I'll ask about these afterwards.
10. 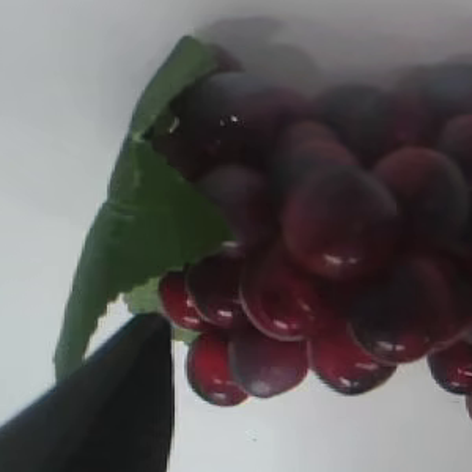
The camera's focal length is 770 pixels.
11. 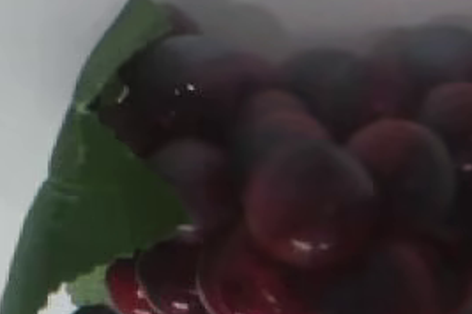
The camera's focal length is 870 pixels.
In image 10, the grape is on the right.
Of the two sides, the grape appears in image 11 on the right.
